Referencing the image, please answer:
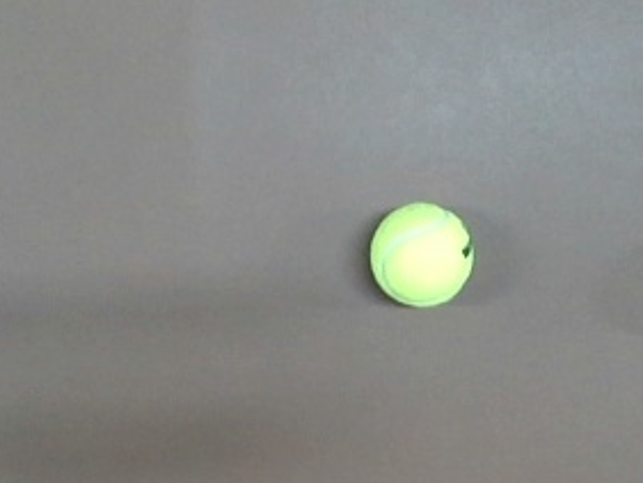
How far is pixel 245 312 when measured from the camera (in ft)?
2.029

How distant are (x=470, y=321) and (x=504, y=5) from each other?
213 millimetres

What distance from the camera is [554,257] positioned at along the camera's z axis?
611 millimetres

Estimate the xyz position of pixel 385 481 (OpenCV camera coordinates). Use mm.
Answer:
(46, 173, 625)

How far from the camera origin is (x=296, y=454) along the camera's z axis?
0.625 meters

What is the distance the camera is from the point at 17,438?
24.76 inches

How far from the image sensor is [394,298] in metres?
0.580

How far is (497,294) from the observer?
2.013ft

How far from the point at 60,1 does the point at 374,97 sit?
0.218 meters

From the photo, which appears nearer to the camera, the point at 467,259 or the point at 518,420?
the point at 467,259

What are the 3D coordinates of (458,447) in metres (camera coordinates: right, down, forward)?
(0.098, 0.147, 0.622)

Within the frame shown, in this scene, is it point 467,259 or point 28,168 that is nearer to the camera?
point 467,259

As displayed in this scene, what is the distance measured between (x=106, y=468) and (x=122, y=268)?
0.476 feet

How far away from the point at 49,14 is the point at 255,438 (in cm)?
32.1

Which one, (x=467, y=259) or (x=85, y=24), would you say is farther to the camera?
(x=85, y=24)

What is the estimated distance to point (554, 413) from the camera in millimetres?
618

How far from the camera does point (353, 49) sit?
1.978 ft

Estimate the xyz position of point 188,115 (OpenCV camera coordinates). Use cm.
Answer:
(-8.9, -8.4, 60.9)

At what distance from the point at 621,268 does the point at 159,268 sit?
320 millimetres

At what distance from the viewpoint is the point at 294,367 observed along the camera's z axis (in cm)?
62.0

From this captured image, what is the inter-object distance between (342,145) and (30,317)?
24.8 centimetres
